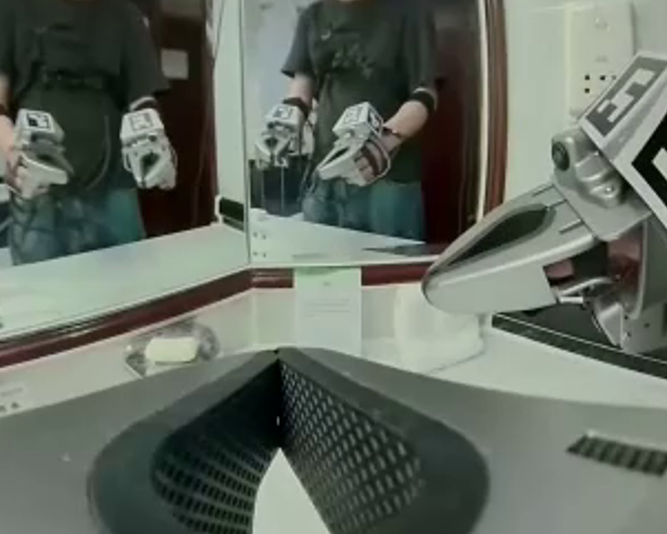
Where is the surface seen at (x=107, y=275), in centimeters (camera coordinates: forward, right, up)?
(70.4, -53.5, -4.4)

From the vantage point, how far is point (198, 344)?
1.259 feet

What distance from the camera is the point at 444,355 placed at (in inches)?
19.44

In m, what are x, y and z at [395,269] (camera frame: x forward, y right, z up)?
(0.499, 0.090, -0.004)

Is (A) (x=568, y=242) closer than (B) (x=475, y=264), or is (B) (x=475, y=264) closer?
(A) (x=568, y=242)

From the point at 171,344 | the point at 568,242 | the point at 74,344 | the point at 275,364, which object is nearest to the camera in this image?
the point at 275,364

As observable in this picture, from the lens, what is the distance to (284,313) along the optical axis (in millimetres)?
501

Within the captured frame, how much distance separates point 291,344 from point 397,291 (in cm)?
17.9

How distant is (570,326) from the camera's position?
18.86 inches

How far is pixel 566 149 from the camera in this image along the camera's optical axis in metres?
0.178

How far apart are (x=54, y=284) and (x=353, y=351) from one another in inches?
26.94

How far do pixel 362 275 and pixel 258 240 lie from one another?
15.7 cm

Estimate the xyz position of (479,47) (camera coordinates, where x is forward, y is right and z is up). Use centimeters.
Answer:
(40.9, 22.7, 30.3)

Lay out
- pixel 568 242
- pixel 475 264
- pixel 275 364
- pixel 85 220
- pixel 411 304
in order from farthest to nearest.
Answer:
pixel 85 220 > pixel 411 304 > pixel 475 264 > pixel 568 242 > pixel 275 364

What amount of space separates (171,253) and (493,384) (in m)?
0.789

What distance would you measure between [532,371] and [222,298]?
45.1 centimetres

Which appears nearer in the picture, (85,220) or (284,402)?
(284,402)

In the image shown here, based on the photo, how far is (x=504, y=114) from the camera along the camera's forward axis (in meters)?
0.443

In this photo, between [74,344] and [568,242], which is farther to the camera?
[74,344]

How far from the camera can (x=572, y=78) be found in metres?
0.363

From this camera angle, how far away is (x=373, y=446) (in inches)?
3.26

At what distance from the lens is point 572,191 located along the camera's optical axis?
18.5 centimetres

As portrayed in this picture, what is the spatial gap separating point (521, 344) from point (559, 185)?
40.6 cm
